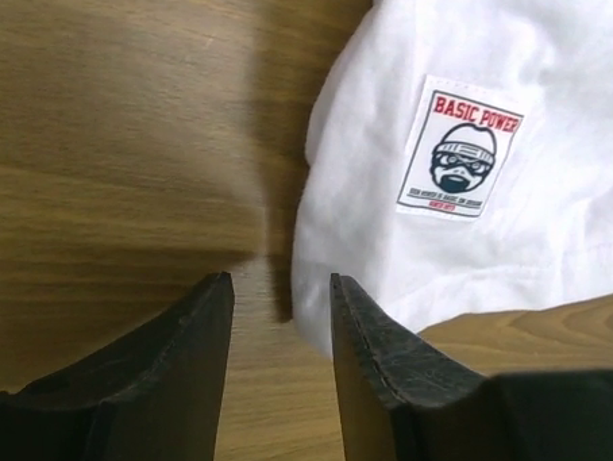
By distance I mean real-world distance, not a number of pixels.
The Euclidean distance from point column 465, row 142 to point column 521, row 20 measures 4 cm.
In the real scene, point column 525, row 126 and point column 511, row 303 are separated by 9 cm, point to point.
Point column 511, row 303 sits 23 cm from the camera.
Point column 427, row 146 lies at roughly 16 cm from the camera.
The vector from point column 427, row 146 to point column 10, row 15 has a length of 11 cm.
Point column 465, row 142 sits 16 cm from the camera.
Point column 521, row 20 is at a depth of 15 cm.
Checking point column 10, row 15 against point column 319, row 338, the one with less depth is point column 10, row 15.
